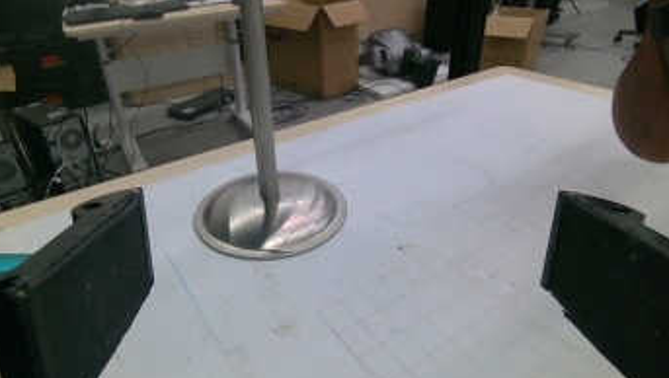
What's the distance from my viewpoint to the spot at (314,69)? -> Approx. 7.8 feet
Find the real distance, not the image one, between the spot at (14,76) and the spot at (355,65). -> Approx. 6.2 feet
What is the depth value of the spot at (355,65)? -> Approx. 8.1 feet
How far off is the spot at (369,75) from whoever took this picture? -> Approx. 9.0 feet
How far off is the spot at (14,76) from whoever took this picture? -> Approx. 7.0 feet
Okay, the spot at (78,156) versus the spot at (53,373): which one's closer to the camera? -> The spot at (53,373)
